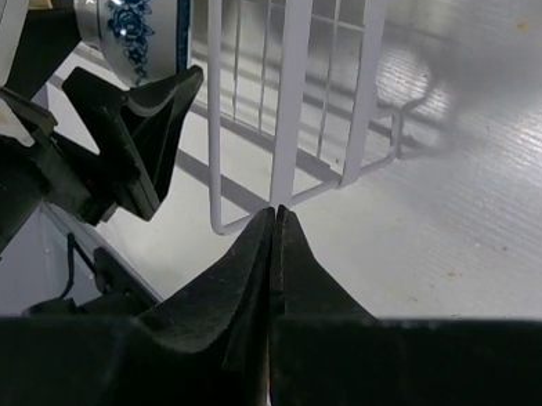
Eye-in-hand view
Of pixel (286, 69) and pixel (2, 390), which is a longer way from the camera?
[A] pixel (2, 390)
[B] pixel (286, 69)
B
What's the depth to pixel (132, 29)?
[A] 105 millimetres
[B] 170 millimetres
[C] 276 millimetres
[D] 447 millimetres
C
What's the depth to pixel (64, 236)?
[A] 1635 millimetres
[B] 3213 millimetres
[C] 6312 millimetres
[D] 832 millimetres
D
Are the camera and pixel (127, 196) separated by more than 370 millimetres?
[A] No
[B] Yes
A
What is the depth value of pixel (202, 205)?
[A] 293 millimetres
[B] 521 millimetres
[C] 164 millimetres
B
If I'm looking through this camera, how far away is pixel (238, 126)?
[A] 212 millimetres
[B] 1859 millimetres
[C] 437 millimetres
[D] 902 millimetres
C
